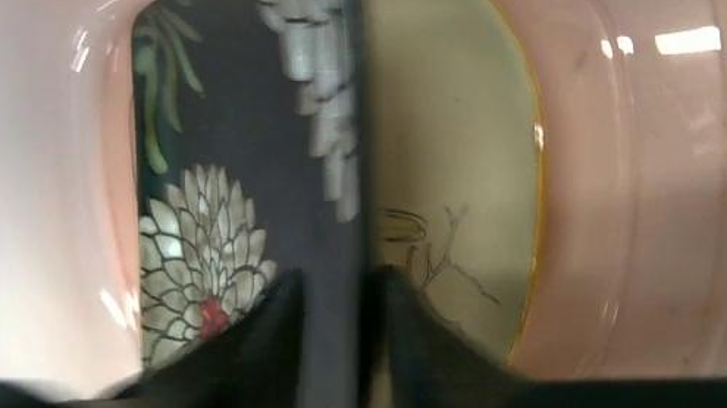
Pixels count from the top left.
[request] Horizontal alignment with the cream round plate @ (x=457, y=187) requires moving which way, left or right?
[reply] The cream round plate @ (x=457, y=187) is positioned to the gripper's right.
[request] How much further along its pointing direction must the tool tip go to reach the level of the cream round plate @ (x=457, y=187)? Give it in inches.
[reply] In the gripper's forward direction, the gap from the tips to the cream round plate @ (x=457, y=187) measures 2.7in.
